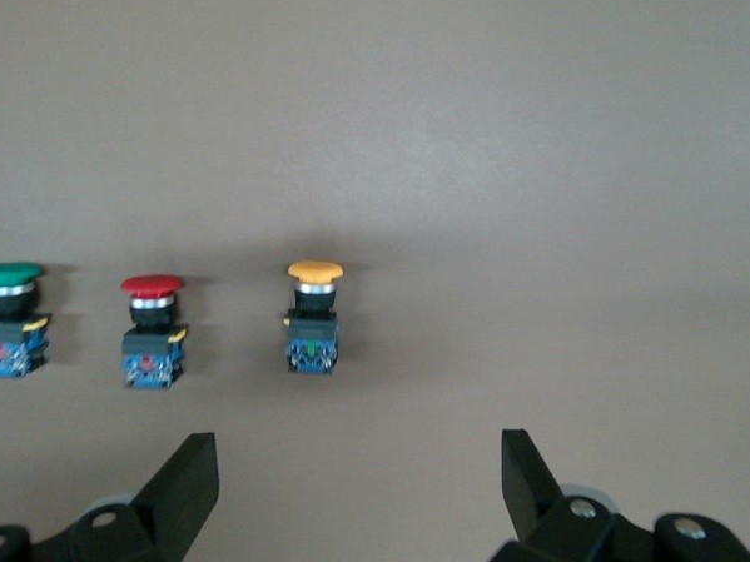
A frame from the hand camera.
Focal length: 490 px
[request] In a horizontally flipped copy of this image, which side of the red-capped button at (155, 286) would the green-capped button at (16, 273) be on, right or left?
(A) left
(B) right
[reply] B
[request] Would shifting the gripper slightly leftward, as seen by the camera, bring it nearer to the red-capped button at (155, 286)?
(A) yes
(B) no
[reply] A
[request] Would the NumPy slice img[:, img.shape[1] // 2:] include the green-capped button at (16, 273)?
(A) yes
(B) no
[reply] B
